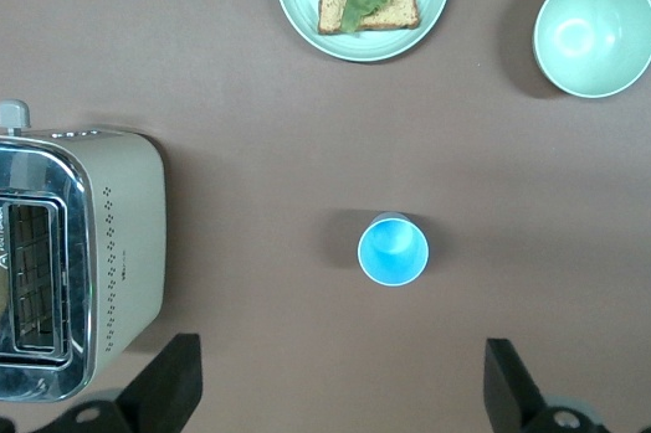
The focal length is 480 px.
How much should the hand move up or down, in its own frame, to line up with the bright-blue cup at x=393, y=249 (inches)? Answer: 2.3 down
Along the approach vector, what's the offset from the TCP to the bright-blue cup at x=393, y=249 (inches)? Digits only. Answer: 16.8
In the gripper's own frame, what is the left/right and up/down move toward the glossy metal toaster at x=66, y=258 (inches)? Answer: 10.6 left; 1.2 down
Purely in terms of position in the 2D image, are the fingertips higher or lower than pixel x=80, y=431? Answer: higher
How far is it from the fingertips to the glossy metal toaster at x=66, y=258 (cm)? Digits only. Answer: 37.9
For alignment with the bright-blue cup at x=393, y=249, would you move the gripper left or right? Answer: right
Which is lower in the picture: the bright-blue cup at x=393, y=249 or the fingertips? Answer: the fingertips
